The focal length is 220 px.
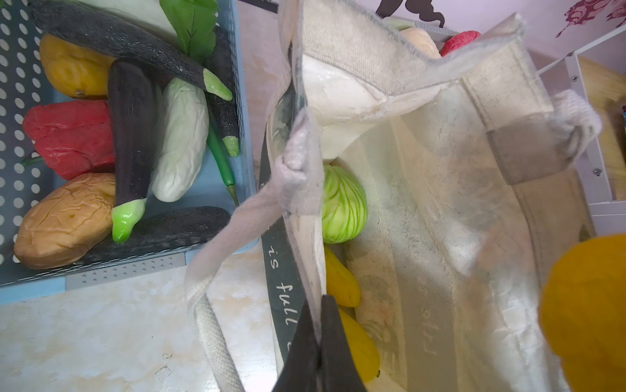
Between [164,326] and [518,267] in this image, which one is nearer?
[518,267]

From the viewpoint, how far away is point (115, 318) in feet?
0.750

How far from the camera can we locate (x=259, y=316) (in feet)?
0.890

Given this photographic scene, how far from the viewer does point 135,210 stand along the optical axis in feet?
0.655

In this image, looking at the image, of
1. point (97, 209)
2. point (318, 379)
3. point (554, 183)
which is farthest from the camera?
point (97, 209)

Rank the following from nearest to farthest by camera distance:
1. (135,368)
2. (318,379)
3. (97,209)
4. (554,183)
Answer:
(318,379), (554,183), (97,209), (135,368)

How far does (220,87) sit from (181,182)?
0.344ft

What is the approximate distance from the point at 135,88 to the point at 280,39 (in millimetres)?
191

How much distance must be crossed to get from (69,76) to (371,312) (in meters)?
0.374

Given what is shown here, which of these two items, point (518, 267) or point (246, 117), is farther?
point (246, 117)

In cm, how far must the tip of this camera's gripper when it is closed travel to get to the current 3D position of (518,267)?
13.7

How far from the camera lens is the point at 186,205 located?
0.262m

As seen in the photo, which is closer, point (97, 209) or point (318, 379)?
point (318, 379)

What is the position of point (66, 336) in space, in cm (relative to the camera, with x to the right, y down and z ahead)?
(-24.6, 13.8, 21.5)

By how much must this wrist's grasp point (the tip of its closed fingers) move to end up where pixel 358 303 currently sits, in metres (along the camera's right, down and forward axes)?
(0.048, 0.070, 0.150)

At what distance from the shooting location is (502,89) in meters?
0.123

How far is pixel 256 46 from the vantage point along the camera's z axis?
33.5cm

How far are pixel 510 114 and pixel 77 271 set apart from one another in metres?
0.316

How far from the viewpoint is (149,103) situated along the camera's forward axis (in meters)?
0.208

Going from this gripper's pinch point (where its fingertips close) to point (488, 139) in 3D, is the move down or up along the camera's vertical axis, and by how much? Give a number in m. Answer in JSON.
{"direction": "up", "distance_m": 0.079}

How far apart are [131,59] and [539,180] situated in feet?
1.098

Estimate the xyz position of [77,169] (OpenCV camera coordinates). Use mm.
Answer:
(-228, -15, 208)

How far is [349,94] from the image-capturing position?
118 millimetres

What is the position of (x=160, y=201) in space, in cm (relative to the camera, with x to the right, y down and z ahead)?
(-18.1, 1.6, 25.4)

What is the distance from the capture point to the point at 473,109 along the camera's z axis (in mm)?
135

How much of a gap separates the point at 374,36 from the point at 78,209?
0.857 ft

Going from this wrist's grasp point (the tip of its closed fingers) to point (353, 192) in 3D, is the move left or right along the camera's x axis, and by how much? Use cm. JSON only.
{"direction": "right", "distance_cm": 3.9}
